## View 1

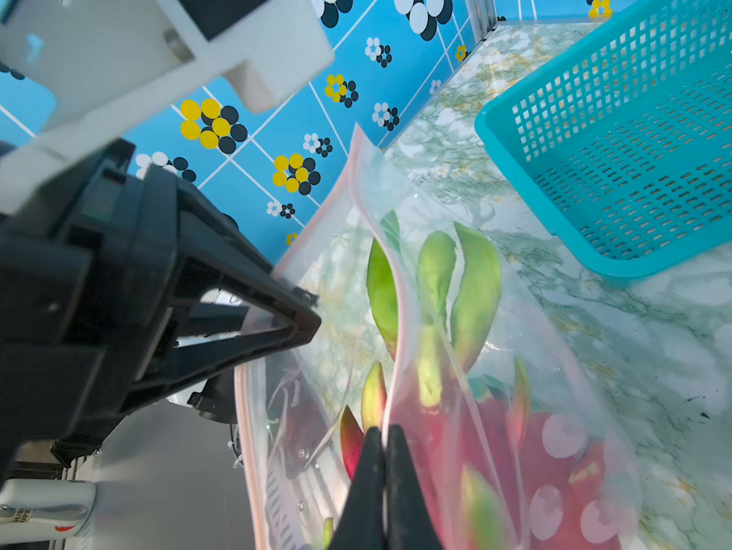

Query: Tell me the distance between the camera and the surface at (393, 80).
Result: 24.6 in
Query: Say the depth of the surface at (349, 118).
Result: 24.0 in
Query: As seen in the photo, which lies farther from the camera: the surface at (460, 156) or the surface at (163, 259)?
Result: the surface at (460, 156)
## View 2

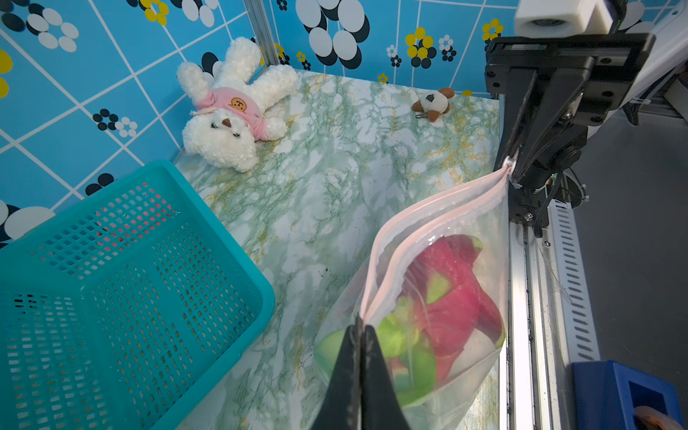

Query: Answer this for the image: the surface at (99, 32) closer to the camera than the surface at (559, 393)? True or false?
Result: false
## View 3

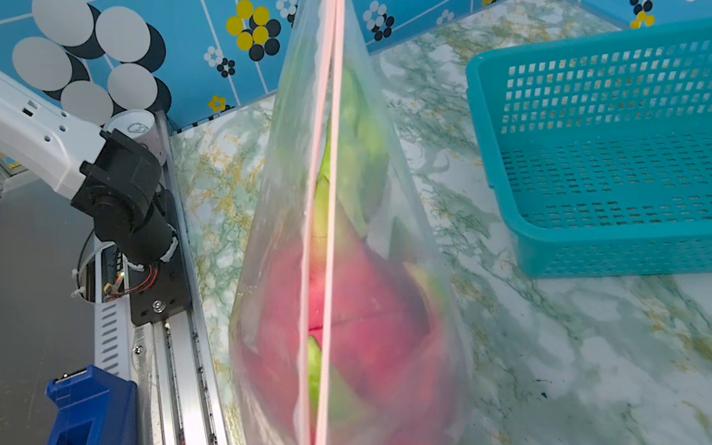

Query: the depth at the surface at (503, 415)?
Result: 14.3 in
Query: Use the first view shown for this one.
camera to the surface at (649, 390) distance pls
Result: 10.3 in
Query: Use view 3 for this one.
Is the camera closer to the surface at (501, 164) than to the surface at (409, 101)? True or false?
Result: true
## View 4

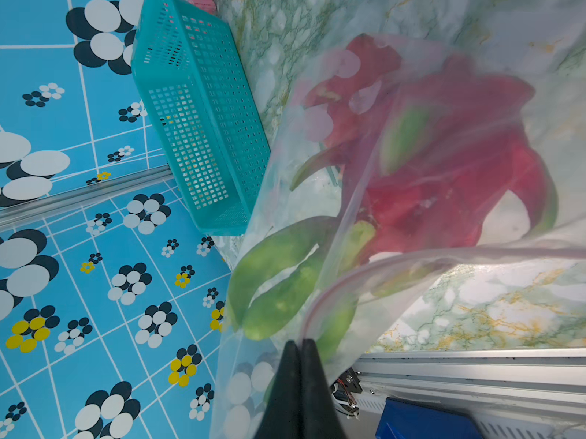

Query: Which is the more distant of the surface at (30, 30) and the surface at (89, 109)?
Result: the surface at (89, 109)
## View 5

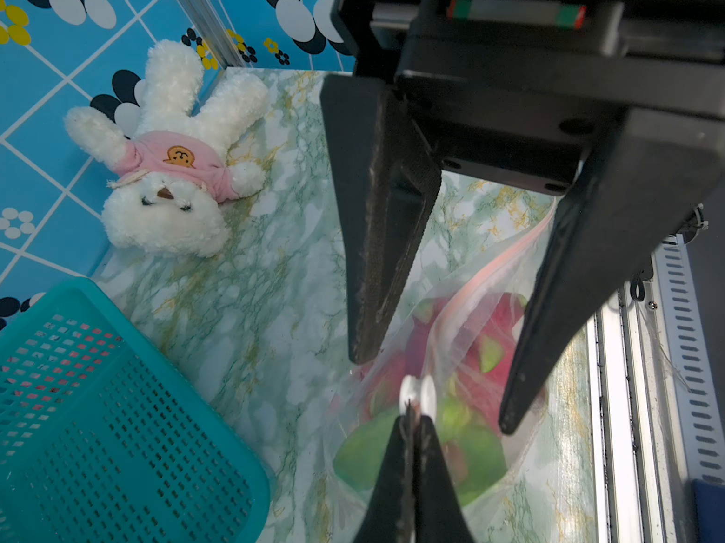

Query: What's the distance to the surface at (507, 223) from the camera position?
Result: 16.7 in
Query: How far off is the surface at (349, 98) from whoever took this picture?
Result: 3.3 in
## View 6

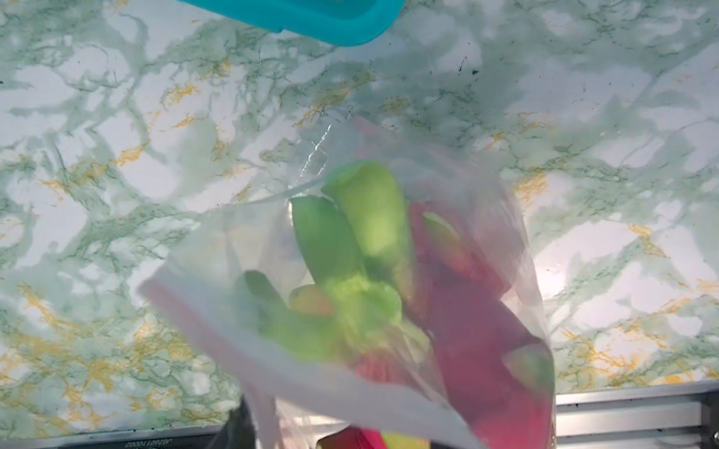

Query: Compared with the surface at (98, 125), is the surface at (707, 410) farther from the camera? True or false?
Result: true
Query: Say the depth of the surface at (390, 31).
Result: 12.5 in
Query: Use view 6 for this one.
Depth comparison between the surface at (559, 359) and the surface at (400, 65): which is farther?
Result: the surface at (559, 359)
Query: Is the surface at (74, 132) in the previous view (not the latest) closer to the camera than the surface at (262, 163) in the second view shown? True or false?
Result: true
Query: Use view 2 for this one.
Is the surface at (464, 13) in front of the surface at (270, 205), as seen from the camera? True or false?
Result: false
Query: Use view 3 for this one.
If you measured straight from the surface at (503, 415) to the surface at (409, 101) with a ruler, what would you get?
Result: 17.1 in
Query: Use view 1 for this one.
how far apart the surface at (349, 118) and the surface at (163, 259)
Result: 23.5 in
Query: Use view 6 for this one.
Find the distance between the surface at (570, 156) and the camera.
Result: 13.5 in
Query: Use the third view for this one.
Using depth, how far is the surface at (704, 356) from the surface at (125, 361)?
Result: 21.2 in
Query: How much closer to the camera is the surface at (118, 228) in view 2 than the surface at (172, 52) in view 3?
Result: 8.2 in
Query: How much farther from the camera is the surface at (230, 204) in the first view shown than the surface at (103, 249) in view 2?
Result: 6.0 in
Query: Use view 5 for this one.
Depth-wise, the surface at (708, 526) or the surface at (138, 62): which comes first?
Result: the surface at (708, 526)
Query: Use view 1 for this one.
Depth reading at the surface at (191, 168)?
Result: 19.9 in
